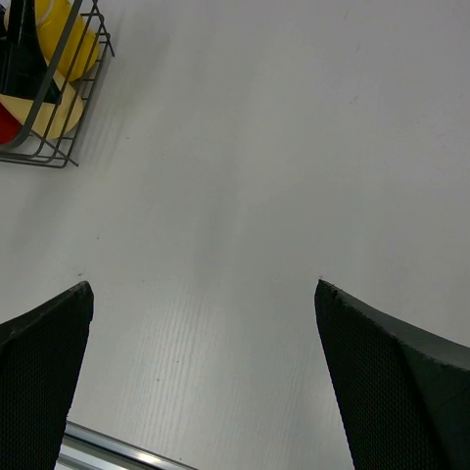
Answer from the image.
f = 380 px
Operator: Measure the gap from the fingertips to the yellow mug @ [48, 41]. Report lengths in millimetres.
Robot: roughly 440 millimetres
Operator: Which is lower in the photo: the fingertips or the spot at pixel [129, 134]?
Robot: the fingertips
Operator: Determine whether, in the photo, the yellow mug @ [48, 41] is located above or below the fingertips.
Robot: above
